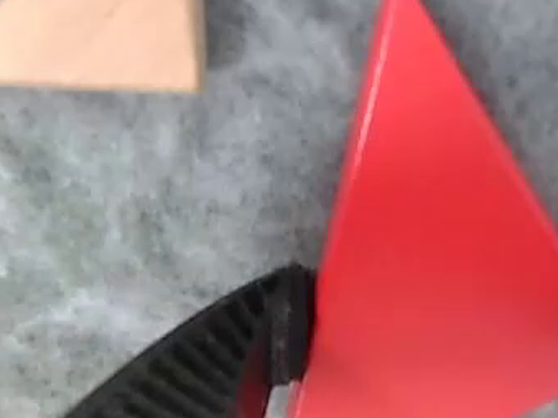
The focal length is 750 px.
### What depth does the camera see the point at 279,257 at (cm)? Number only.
11.2

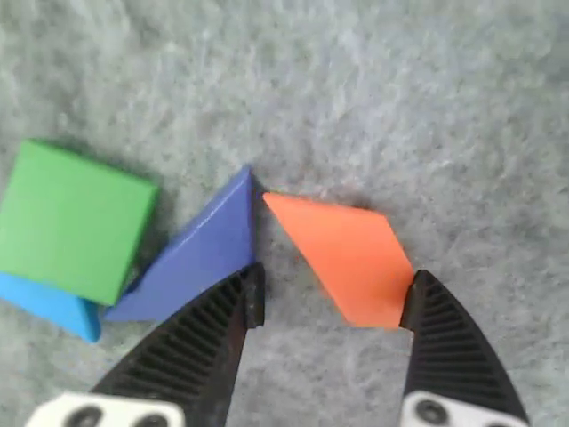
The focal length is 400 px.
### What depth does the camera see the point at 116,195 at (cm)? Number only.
11.3

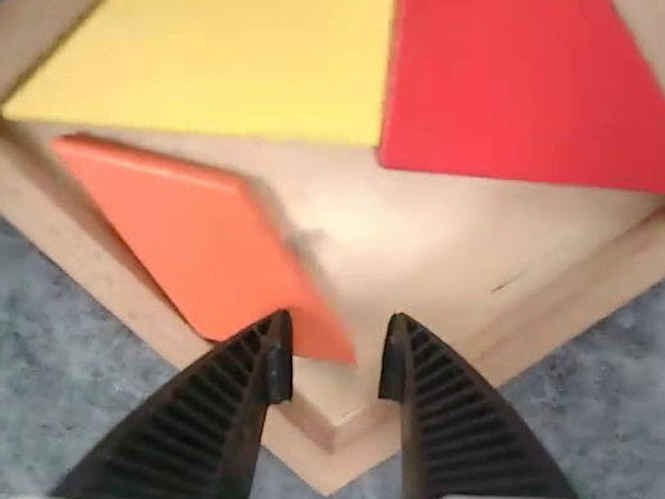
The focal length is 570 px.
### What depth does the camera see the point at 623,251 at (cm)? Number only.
12.8

